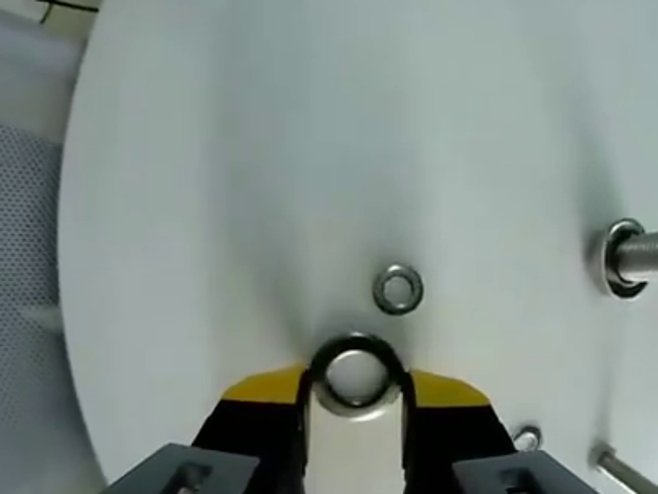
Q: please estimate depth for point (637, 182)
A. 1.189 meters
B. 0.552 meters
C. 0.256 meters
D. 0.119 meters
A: D
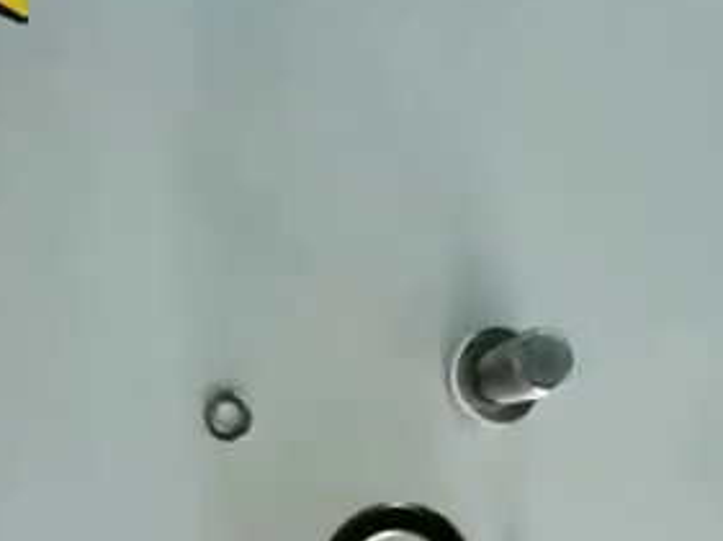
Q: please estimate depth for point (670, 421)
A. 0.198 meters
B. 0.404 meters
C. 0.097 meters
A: A
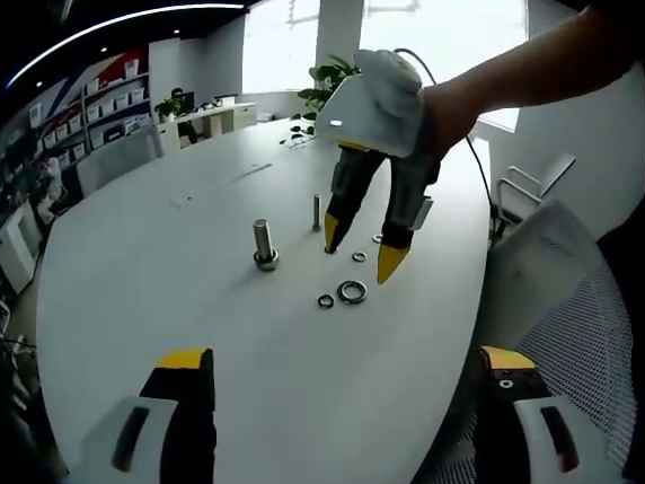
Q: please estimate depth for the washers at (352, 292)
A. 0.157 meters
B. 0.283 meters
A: B
